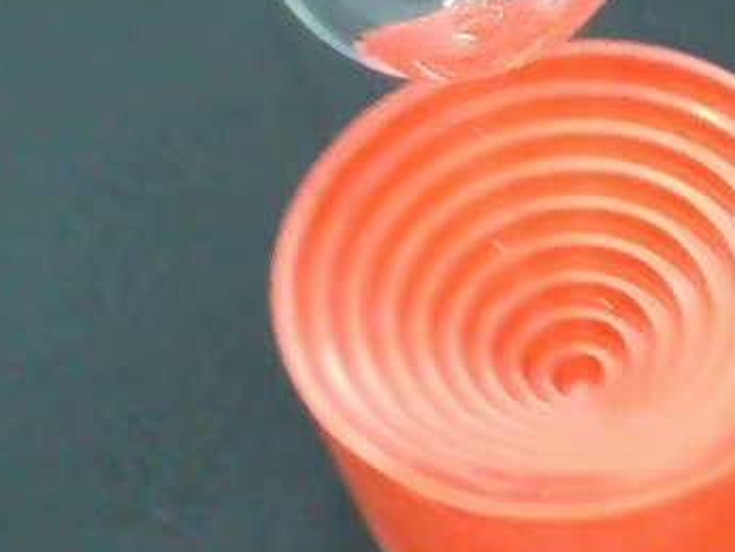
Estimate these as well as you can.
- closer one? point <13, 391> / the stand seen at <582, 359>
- The stand seen at <582, 359>.
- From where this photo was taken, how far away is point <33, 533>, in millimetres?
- About 264 millimetres.
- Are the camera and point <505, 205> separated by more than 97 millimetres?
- Yes.
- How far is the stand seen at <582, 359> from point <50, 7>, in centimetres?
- About 18.8 centimetres.
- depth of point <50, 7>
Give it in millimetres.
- About 351 millimetres.
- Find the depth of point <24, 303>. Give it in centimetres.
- About 29.6 centimetres.
